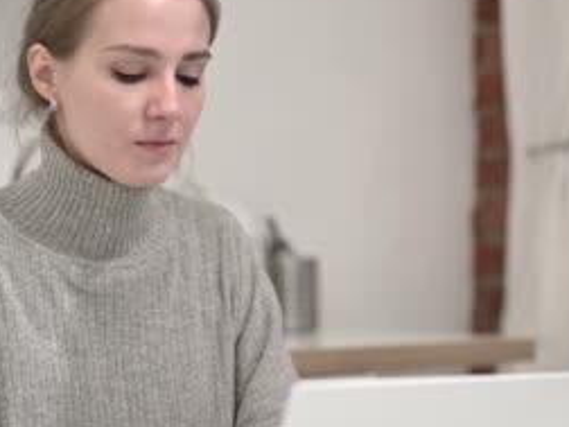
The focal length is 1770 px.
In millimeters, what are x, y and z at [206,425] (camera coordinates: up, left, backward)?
(-220, 81, -1831)

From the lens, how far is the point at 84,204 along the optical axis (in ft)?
5.82

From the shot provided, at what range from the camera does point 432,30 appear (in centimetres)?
367

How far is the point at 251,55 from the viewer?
336 centimetres

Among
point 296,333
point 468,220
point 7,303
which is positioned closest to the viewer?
point 7,303

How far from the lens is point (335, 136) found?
3491 millimetres

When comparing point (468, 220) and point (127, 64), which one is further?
point (468, 220)

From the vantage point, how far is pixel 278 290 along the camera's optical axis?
3.14m

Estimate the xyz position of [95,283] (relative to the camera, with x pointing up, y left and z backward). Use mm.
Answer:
(-70, 188, -1775)

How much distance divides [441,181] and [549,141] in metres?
0.39

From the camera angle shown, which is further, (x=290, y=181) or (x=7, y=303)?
(x=290, y=181)

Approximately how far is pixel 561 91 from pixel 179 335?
162 cm

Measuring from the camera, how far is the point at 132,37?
172cm

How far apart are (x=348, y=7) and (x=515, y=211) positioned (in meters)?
0.52

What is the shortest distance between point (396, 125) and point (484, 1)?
341 millimetres

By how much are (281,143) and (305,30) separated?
0.75ft

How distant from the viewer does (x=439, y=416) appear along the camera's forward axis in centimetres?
115

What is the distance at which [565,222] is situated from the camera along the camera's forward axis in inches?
129

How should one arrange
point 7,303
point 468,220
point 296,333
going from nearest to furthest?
point 7,303, point 296,333, point 468,220

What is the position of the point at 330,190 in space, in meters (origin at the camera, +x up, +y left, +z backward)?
(0.04, -0.09, -3.48)

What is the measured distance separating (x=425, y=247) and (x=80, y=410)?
1959mm

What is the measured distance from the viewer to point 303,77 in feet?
11.3

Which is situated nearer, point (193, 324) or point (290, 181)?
point (193, 324)
